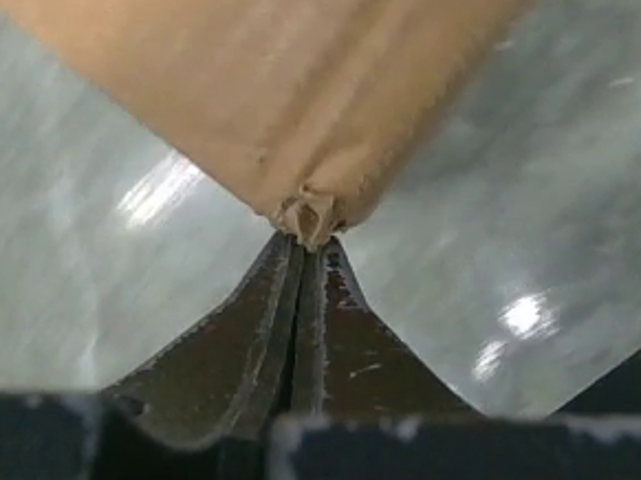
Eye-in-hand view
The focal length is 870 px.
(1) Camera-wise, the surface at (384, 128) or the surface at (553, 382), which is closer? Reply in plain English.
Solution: The nearer one is the surface at (384, 128).
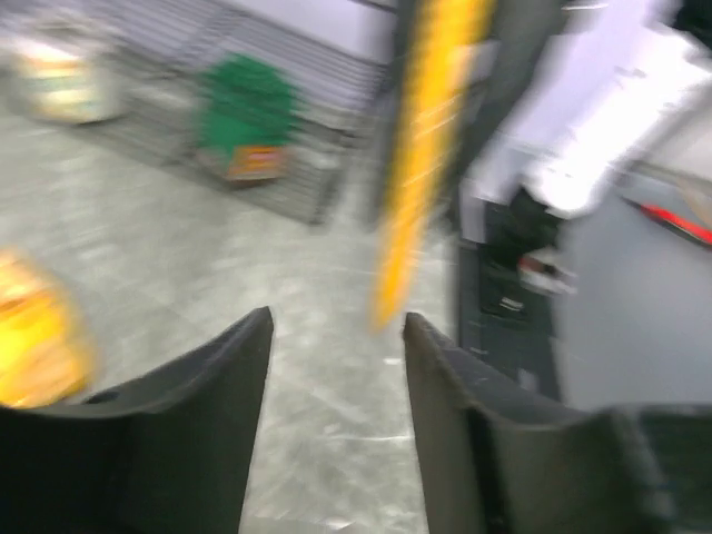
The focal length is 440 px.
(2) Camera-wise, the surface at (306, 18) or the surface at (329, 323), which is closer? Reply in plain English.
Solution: The nearer one is the surface at (329, 323).
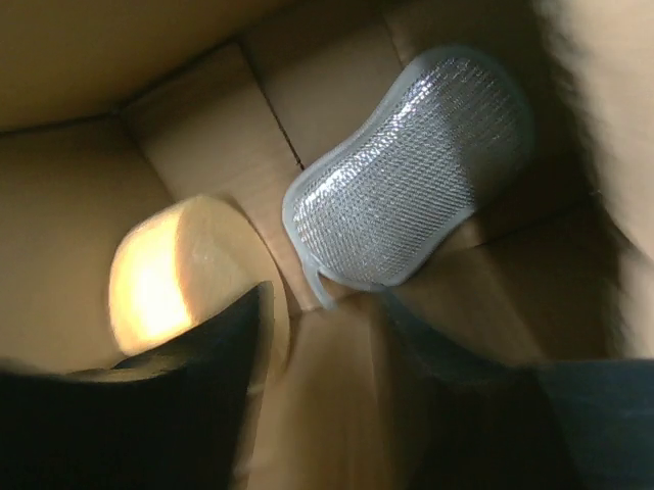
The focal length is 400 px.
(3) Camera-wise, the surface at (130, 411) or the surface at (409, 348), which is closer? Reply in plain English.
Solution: The nearer one is the surface at (130, 411).
